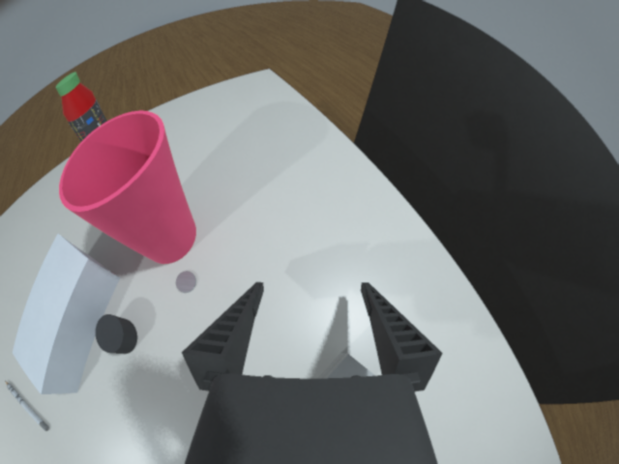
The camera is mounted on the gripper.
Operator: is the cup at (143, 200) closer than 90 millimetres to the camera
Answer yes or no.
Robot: no
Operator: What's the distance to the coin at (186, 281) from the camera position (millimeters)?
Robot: about 183 millimetres
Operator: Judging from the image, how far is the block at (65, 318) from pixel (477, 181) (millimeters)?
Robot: about 632 millimetres
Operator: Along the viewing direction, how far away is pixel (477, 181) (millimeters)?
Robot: about 416 millimetres
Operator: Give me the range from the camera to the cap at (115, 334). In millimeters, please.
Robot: about 136 millimetres
